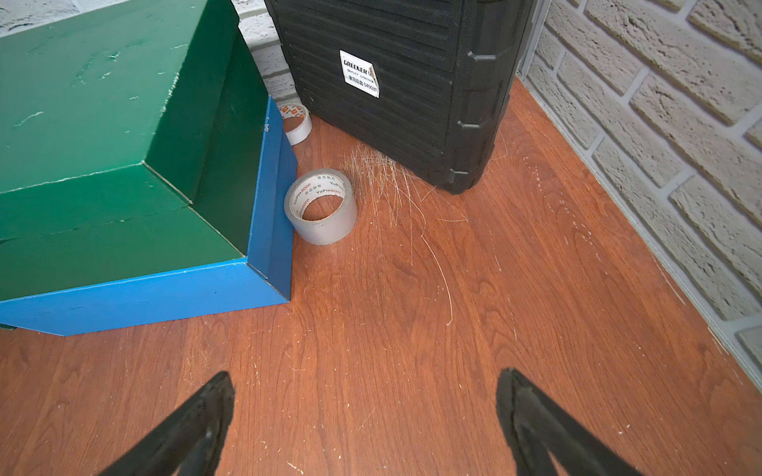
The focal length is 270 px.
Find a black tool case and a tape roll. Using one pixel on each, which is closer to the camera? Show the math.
Black tool case: at (432, 55), depth ≈ 25.4 cm
Tape roll: at (324, 182), depth ≈ 40.6 cm
Comparison: 25.4 < 40.6
Closer to the camera: black tool case
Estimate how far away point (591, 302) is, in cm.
30.7
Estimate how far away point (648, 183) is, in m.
0.370
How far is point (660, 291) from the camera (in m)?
0.304
